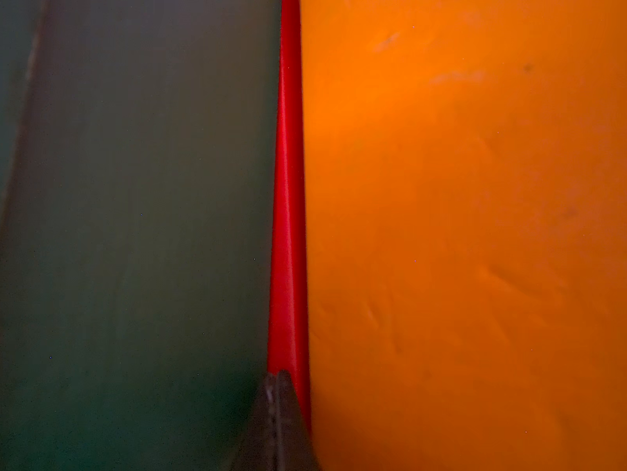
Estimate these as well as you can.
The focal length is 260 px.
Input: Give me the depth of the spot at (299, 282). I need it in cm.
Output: 10.2 centimeters
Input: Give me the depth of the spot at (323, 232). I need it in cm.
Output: 10.2 centimeters
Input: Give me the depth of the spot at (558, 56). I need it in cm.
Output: 7.6 centimeters
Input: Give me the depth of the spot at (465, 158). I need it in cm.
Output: 8.3 centimeters
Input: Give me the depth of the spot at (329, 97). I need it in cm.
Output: 11.0 centimeters
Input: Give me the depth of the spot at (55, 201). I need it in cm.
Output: 4.6 centimeters
